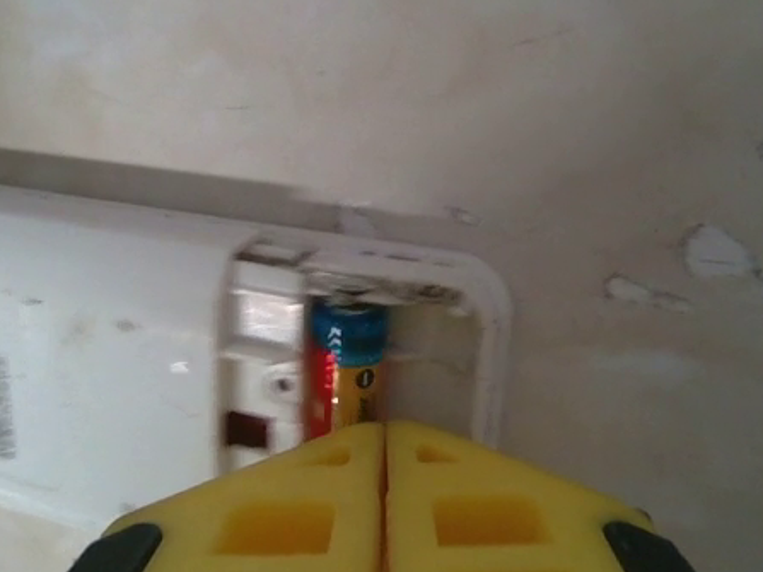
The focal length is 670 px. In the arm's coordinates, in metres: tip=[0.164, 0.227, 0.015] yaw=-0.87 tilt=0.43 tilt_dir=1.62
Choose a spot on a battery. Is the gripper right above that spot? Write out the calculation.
Battery: pixel (342, 362)
Going straight down, the gripper lands at: (400, 425)
Gap right in the picture ≈ -0.005 m
Gap up in the picture ≈ 0.014 m
Picture right, in the arm's axes = (cos(yaw), sin(yaw)) = (cos(-0.87), sin(-0.87)) = (0.645, -0.764)
Picture up, in the arm's axes = (-sin(yaw), cos(yaw)) = (0.764, 0.645)
Move = gap right × picture right + gap up × picture up = -0.005 × (0.645, -0.764) + 0.014 × (0.764, 0.645) = (0.007, 0.013) m
Target = tip + move = (0.164, 0.227) + (0.007, 0.013) = (0.171, 0.240) m
Length of the move = √(0.007² + 0.013²) = 0.015 m
Lined up (within 0.02 m)? 0.015 < 0.02, so yes
